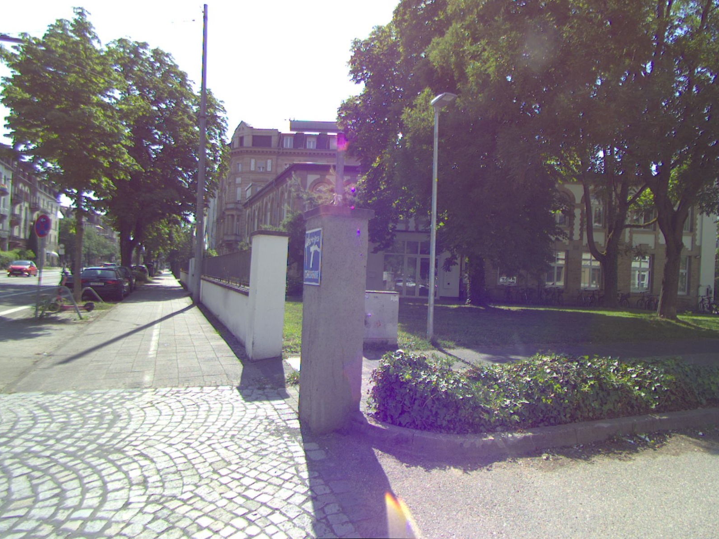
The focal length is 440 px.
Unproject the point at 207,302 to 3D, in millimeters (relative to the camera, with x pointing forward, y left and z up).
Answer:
(13787, 4726, -1001)

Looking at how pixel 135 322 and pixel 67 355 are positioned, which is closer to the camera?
pixel 67 355

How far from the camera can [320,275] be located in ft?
12.8

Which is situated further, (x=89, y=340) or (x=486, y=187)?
(x=486, y=187)

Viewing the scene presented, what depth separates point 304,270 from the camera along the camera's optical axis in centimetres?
413

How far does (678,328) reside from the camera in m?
11.8

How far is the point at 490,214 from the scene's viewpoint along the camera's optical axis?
570 inches

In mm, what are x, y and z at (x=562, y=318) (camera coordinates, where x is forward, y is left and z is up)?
(13344, -6169, -1430)

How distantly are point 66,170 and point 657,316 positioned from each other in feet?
62.7

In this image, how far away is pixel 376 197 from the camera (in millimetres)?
20474

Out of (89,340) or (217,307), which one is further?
(217,307)

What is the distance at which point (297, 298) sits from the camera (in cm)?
427

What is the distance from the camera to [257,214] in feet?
134

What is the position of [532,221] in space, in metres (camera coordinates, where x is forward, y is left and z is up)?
(15.01, -5.90, 1.57)

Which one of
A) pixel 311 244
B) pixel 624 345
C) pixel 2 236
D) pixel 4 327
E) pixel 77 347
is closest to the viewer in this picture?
pixel 311 244

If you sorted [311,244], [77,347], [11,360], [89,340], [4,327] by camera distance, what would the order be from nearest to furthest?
[311,244]
[11,360]
[77,347]
[89,340]
[4,327]

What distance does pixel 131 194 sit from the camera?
28.0 metres

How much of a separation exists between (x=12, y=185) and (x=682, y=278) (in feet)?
315

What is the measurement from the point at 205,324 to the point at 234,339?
2652 mm

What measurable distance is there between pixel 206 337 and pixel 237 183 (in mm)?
51117

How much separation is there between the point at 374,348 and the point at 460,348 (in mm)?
1592

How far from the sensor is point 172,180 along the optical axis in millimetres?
32483

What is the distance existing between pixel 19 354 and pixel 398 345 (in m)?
6.19
